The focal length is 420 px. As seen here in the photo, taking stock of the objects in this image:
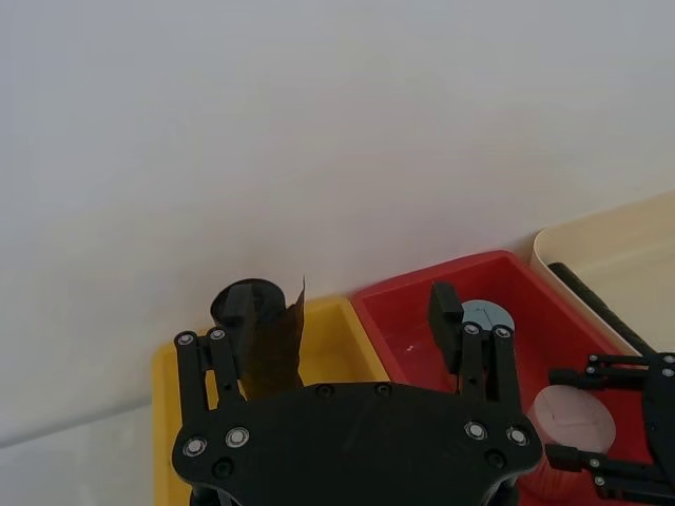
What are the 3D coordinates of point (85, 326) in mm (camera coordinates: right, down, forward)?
(-203, 58, 333)

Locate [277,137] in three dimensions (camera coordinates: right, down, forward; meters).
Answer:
(-0.041, -0.083, 0.294)

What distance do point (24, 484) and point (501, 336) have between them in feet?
1.415

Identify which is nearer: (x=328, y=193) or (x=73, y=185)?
(x=73, y=185)

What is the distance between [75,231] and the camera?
282mm

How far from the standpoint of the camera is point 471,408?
11.1 cm

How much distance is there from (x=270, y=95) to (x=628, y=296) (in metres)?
0.493

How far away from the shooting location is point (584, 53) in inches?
14.03

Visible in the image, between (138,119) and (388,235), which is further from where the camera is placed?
(388,235)

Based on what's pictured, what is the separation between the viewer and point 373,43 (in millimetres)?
284

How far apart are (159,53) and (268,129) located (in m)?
0.079

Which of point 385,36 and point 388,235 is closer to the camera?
point 385,36

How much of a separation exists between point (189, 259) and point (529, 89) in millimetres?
320

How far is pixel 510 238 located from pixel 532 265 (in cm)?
3.6

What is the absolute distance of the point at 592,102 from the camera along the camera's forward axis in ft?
1.279

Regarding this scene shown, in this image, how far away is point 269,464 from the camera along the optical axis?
0.098 m

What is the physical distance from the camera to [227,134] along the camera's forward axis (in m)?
0.278

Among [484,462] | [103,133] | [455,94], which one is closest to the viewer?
[484,462]

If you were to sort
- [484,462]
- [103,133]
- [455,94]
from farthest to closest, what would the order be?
[455,94] → [103,133] → [484,462]

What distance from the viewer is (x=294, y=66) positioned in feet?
0.896

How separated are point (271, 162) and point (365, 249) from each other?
12.9 cm

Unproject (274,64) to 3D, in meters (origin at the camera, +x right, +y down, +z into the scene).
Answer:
(-0.040, -0.123, 0.268)

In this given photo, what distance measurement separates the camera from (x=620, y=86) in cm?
39.2
